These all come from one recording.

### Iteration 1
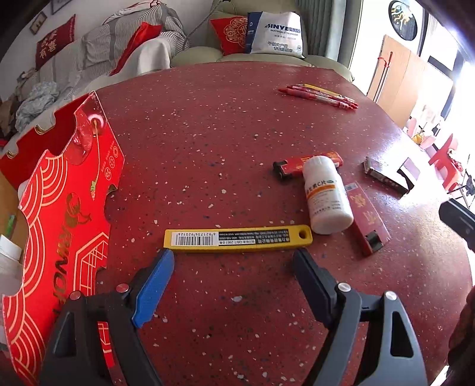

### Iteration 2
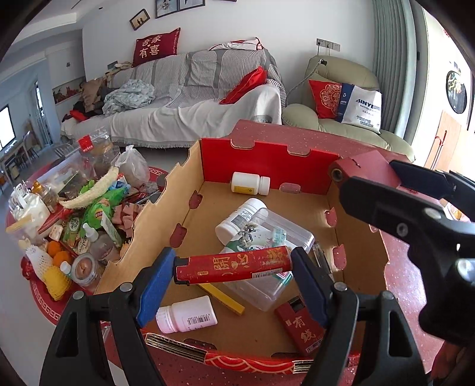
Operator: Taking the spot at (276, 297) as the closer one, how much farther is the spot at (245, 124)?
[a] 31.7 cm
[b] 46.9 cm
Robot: [b] 46.9 cm
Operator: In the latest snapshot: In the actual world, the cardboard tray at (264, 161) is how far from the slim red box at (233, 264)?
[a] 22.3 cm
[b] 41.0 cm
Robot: [a] 22.3 cm
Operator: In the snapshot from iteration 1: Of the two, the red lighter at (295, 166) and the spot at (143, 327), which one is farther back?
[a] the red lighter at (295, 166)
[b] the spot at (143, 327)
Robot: [a] the red lighter at (295, 166)
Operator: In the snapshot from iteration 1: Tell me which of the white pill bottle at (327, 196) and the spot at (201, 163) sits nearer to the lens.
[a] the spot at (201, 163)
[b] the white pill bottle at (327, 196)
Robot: [b] the white pill bottle at (327, 196)
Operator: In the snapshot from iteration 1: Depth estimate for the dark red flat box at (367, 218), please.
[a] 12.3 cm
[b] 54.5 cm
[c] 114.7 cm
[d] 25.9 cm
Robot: [a] 12.3 cm
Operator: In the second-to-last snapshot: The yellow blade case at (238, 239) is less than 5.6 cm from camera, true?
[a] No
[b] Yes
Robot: [a] No
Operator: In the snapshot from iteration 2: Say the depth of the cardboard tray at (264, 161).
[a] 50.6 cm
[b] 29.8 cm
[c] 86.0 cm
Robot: [b] 29.8 cm
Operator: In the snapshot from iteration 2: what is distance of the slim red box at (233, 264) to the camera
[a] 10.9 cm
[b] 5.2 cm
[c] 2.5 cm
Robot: [a] 10.9 cm
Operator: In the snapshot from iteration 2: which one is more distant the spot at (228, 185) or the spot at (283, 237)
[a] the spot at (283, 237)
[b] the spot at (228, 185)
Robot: [b] the spot at (228, 185)
